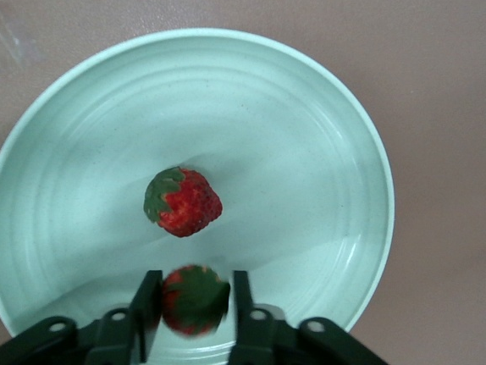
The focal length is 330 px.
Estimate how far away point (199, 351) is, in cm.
18.6
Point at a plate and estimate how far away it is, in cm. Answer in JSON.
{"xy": [233, 106], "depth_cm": 16.2}
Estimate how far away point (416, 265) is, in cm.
21.6
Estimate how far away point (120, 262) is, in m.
0.169
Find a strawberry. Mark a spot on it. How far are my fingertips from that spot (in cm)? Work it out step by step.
Where the fingertips would meet: pixel (197, 289), depth ≈ 16.4 cm
Strawberry: pixel (182, 203), depth ≈ 14.2 cm
Ahead = object depth - fingertip depth = 14.2 - 16.4 = -2.2 cm
Right of the fingertips ≈ -0.5 cm
Down from the fingertips ≈ -4.6 cm
Distance = √(ahead² + right² + down²) = √((-2.2)² + (-0.5)² + (-4.6)²) = 5.1 cm
